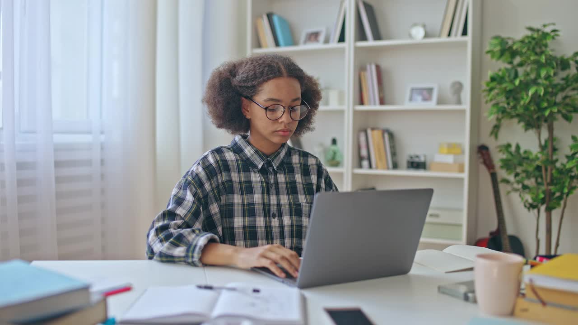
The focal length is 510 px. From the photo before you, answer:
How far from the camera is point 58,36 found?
2.19m

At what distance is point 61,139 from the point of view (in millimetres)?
2221

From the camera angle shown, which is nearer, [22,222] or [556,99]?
[22,222]

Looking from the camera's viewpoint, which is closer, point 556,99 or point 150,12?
point 150,12

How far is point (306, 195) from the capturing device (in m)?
1.63

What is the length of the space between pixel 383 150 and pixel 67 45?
6.25 feet

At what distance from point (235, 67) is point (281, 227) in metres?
0.56

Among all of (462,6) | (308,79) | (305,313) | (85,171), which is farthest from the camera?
(462,6)

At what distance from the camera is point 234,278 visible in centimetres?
113

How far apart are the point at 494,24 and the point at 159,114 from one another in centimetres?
212

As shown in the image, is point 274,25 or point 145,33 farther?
point 274,25

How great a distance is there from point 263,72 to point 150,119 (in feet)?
3.66

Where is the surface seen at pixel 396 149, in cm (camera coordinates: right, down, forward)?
(71, -9, 338)

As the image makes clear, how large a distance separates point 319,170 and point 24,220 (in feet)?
3.98

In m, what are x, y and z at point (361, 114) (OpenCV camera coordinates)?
(0.47, -0.31, 3.31)

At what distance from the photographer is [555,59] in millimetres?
2857

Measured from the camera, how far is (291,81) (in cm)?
159

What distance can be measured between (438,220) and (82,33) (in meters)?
2.23

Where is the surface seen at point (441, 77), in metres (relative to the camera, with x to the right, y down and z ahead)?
(0.97, -0.54, 3.24)

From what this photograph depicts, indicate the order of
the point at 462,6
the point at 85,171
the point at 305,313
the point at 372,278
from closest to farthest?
the point at 305,313 → the point at 372,278 → the point at 85,171 → the point at 462,6

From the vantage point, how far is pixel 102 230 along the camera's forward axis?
2418 mm

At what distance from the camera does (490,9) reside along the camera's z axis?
10.5ft

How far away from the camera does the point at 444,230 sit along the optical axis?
311 cm
